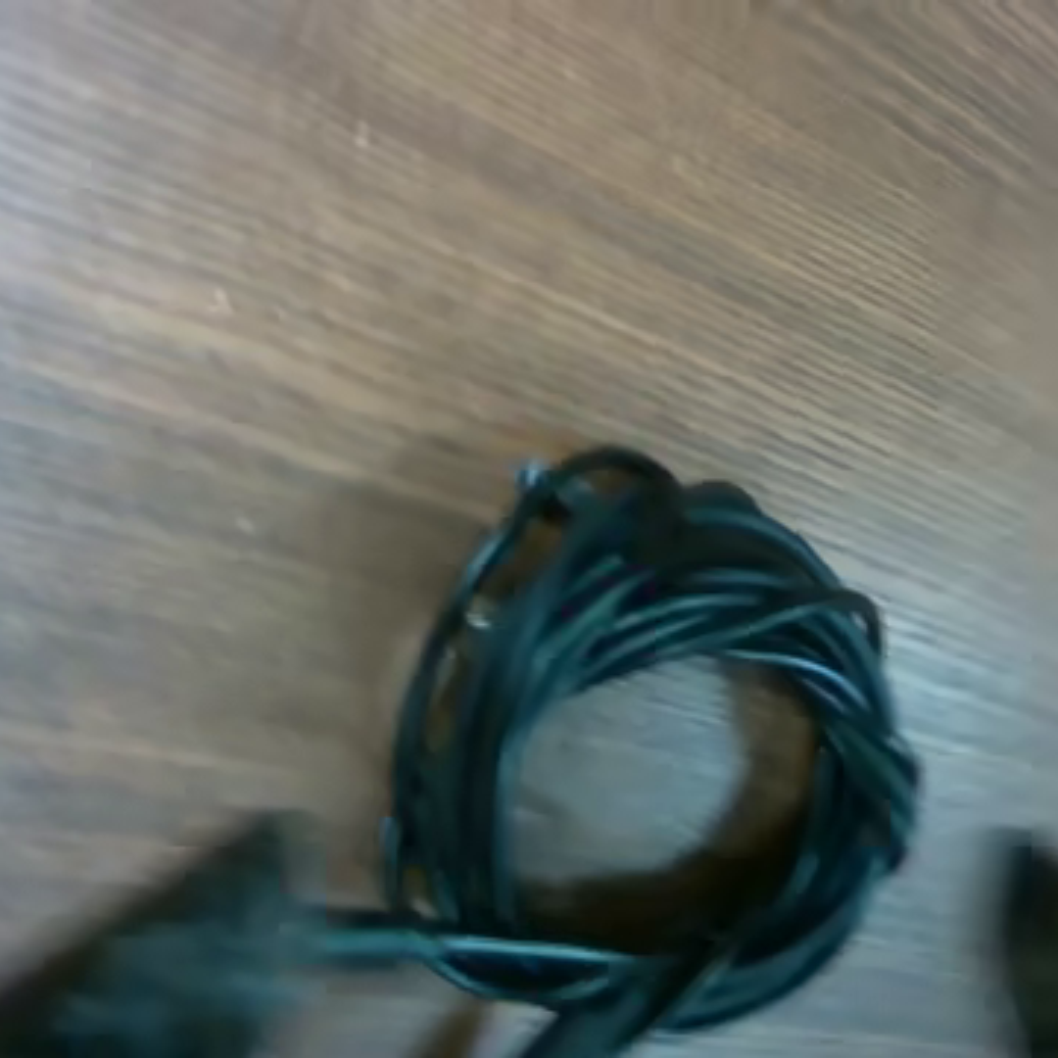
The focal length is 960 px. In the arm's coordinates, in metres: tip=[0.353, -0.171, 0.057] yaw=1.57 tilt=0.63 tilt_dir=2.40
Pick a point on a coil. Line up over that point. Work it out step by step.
Coil: at (650, 739)
Going straight down, the gripper lands at: (500, 757)
Error right in the image ≈ 0.035 m
Error up in the image ≈ -0.004 m
Image right, in the arm's axes = (cos(yaw), sin(yaw)) = (cos(1.57), sin(1.57)) = (0.001, 1.000)
Image up, in the arm's axes = (-sin(yaw), cos(yaw)) = (-1.000, 0.001)
Move = error right * image right + error up * image up = 0.035 * (0.001, 1.000) + (-0.004) * (-1.000, 0.001) = (0.004, 0.035) m
New position = tip + move = (0.353, -0.171) + (0.004, 0.035) = (0.357, -0.136) m
Distance to move = sqrt(0.004^2 + 0.035^2) = 0.035 m
Lined up before the move (within 0.02 m)? 0.035 >= 0.02, so no
